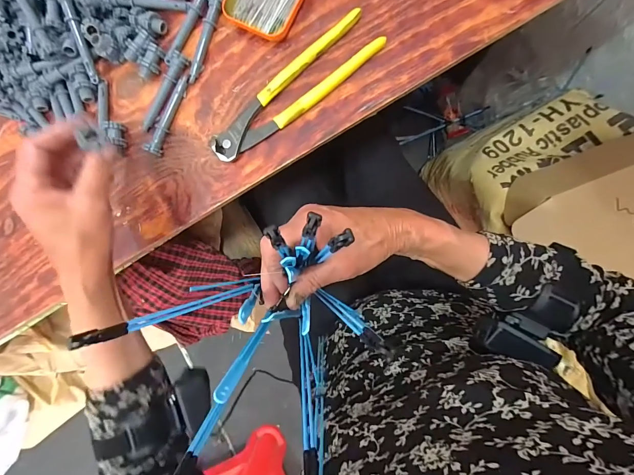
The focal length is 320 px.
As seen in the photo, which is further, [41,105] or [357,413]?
[41,105]

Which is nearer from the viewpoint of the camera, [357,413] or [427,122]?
[357,413]

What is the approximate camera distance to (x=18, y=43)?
35.2 cm

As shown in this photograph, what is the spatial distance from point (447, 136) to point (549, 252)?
88.1 cm

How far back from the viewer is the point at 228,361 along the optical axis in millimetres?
1161

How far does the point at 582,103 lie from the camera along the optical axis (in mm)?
672

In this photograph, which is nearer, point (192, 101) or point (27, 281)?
point (192, 101)

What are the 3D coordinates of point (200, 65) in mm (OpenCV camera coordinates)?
(-133, -196, 344)

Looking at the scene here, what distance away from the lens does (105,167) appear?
281 mm

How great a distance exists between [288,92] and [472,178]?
0.51 meters

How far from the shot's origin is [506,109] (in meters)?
1.01

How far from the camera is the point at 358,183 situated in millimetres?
567

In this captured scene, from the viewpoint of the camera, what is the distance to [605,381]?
0.893 ft

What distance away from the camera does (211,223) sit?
728mm

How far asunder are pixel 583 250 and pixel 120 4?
769 millimetres

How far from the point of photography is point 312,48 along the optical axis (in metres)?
0.32

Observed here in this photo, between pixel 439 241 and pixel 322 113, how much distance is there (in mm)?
174

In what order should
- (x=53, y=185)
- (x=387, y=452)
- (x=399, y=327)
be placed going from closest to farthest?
(x=387, y=452)
(x=53, y=185)
(x=399, y=327)

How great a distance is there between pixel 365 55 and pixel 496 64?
2.741 ft

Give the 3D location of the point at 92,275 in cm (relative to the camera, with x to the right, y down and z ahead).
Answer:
(-19.9, 3.3, 27.2)

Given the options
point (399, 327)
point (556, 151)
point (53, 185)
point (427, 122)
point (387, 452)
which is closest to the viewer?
point (387, 452)

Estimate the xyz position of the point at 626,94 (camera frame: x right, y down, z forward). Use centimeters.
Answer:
(72.1, -33.8, 78.6)

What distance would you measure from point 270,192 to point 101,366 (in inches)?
13.26
